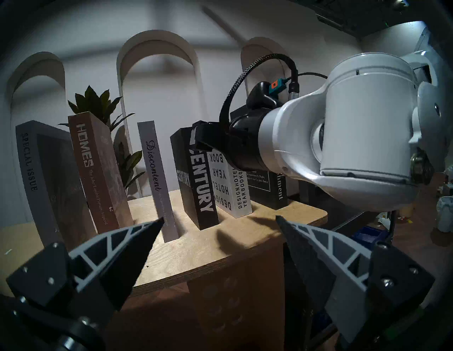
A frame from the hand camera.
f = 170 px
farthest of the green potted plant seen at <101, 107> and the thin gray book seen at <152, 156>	The green potted plant.
